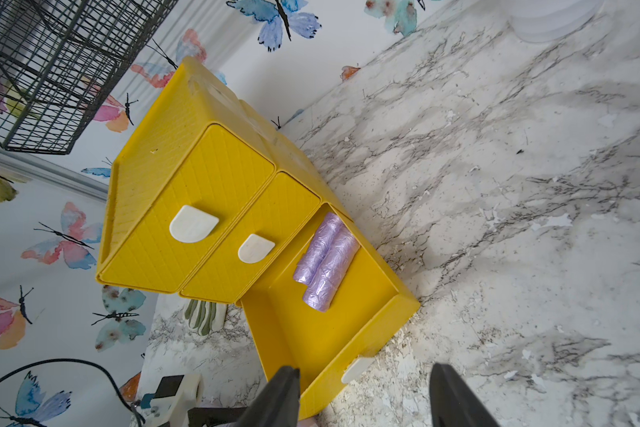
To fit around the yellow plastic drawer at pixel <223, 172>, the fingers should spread 7 centimeters.
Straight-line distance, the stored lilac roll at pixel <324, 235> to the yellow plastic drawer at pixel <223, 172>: 15 centimeters.
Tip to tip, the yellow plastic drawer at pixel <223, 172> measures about 18 centimeters.
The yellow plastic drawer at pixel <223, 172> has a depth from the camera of 25 centimeters.
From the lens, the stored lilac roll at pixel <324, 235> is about 37 centimeters away.
